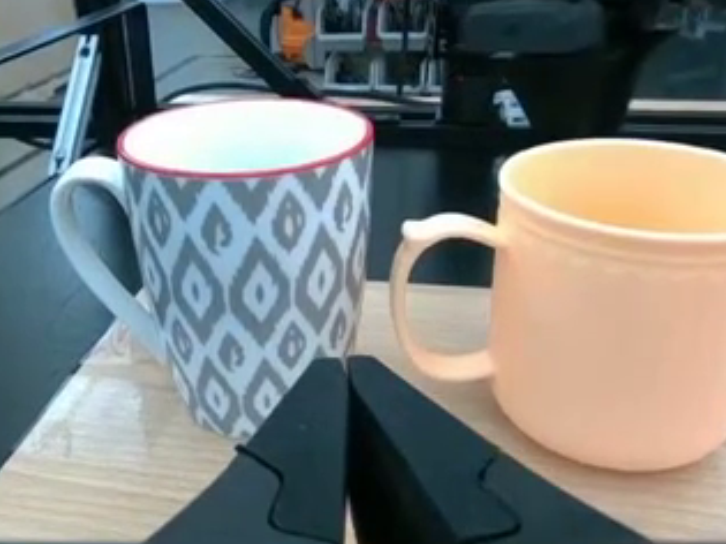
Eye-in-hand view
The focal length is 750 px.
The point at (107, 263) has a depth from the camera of 27.2 centimetres.
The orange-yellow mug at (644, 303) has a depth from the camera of 21.6 centimetres.
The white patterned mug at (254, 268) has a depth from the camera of 22.2 centimetres.
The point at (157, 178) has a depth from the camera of 21.2 centimetres.
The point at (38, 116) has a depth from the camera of 77.1 centimetres.
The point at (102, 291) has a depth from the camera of 26.5 centimetres.
